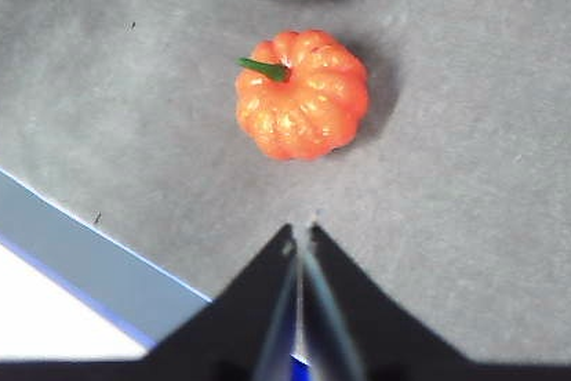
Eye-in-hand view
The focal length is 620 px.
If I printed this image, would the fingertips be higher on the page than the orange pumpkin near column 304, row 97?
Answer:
No.
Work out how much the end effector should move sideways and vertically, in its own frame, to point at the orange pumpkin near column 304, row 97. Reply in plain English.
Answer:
Move the gripper 0.003 m right and 0.047 m down.
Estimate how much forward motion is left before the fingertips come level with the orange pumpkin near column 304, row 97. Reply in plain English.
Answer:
Approximately 0.228 m.
